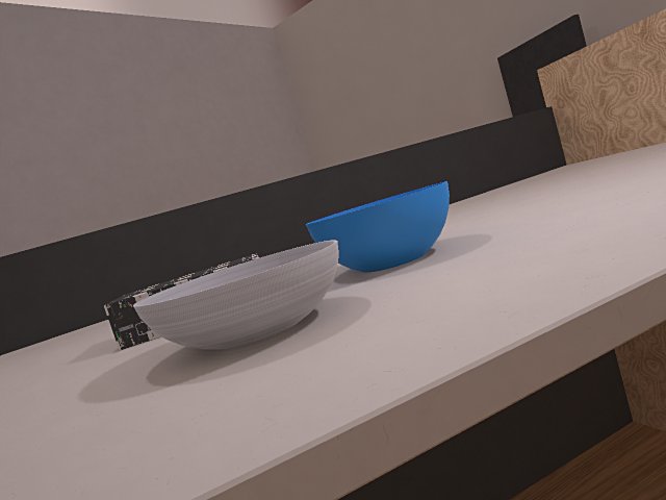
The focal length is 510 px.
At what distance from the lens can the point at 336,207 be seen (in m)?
1.307

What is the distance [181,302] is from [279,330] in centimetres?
9.1

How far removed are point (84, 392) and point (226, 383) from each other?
7.42 inches

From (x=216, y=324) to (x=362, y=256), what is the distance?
0.811 ft

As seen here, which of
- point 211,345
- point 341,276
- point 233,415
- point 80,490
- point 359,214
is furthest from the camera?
point 341,276

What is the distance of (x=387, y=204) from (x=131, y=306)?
0.339 metres

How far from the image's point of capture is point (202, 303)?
1.292ft

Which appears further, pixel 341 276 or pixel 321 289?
pixel 341 276

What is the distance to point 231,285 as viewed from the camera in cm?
39.1

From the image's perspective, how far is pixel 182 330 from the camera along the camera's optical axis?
0.413 m

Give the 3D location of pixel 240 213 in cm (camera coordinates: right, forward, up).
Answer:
(-21.9, 121.4, 8.8)

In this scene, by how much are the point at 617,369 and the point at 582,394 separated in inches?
6.65

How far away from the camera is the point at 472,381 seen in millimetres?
256

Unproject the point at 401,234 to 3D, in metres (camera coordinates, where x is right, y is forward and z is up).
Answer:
(0.079, 0.589, 0.017)

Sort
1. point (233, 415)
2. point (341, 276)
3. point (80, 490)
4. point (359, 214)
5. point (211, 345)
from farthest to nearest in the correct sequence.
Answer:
1. point (341, 276)
2. point (359, 214)
3. point (211, 345)
4. point (233, 415)
5. point (80, 490)

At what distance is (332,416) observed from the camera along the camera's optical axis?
0.804 feet

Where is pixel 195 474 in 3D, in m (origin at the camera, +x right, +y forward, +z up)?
(-0.061, 0.227, -0.100)

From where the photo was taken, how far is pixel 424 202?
58.8cm

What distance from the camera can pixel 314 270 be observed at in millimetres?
427

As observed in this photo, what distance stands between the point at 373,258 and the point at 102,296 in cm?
73.4

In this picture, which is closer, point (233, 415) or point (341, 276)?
point (233, 415)

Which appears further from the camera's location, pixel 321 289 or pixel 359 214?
pixel 359 214

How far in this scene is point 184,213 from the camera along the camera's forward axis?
1.166 m
